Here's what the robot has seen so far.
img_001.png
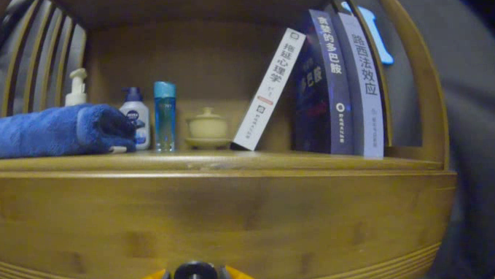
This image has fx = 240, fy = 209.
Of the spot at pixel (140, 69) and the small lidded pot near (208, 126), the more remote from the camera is the spot at pixel (140, 69).
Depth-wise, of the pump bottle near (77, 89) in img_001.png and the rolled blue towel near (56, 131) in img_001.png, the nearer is the rolled blue towel.
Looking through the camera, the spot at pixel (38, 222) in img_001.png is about 11.4 cm away.
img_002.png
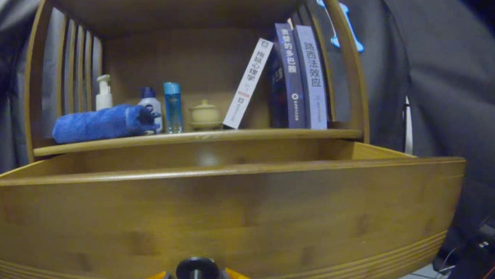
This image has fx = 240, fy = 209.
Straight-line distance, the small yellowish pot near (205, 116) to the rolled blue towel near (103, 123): 26.7 cm.
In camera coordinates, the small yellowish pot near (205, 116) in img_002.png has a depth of 56.9 cm.
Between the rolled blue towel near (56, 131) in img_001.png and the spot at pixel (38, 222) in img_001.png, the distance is 11.2 cm.
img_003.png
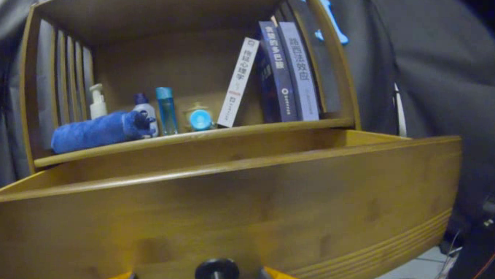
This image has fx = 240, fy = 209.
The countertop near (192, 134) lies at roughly 32.3 cm from the camera.
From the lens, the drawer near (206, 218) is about 12.0 cm away.
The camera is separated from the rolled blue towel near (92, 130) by 33.1 cm.
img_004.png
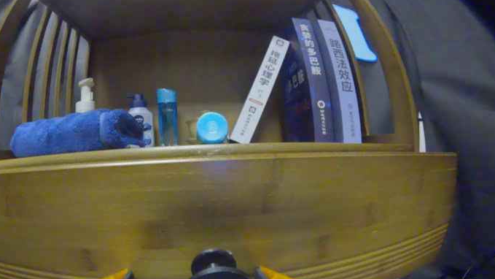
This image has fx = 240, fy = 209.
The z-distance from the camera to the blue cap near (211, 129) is 22.8 cm.
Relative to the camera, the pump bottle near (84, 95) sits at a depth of 40.6 cm.
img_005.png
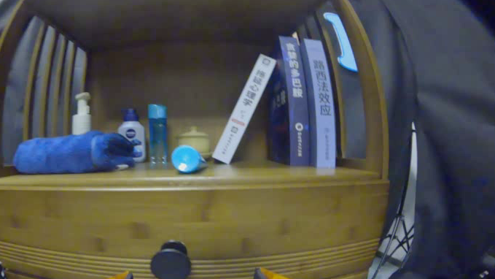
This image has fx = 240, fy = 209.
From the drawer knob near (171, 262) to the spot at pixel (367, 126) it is 31.3 cm.
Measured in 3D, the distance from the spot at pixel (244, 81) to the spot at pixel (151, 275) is 55.6 cm.
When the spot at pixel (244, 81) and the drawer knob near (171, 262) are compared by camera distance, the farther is the spot at pixel (244, 81).
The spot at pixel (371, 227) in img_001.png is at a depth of 17.2 cm.
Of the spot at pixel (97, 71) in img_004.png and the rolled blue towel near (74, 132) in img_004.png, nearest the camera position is the rolled blue towel near (74, 132) in img_004.png.
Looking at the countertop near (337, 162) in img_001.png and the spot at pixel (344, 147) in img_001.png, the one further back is the spot at pixel (344, 147) in img_001.png.
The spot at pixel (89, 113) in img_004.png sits 23.9 cm from the camera.
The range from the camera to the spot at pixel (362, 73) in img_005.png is 31.5 cm.
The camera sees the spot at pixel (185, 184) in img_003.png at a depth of 11.6 cm.
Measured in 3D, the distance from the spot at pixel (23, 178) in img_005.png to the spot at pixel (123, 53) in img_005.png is 49.1 cm.
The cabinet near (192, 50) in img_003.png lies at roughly 67.0 cm from the camera.
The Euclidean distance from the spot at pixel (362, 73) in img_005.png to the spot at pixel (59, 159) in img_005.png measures 44.4 cm.
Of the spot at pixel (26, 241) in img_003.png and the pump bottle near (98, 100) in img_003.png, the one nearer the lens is the spot at pixel (26, 241) in img_003.png.
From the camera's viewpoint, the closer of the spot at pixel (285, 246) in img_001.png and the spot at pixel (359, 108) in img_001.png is the spot at pixel (285, 246) in img_001.png.
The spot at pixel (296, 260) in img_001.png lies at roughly 15.5 cm from the camera.
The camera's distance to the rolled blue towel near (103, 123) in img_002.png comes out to 33.6 cm.
